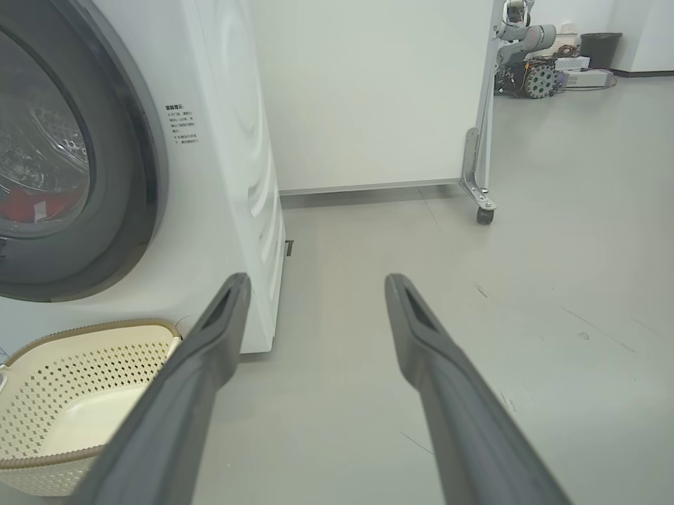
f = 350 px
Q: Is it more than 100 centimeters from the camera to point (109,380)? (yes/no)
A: no
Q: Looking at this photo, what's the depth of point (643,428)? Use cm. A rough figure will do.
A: 50 centimeters
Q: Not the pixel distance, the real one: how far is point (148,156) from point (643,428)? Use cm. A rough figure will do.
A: 76 centimeters
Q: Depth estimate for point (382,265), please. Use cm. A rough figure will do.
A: 88 centimeters
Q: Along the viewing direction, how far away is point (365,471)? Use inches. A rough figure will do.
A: 18 inches
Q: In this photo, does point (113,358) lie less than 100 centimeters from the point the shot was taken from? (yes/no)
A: yes
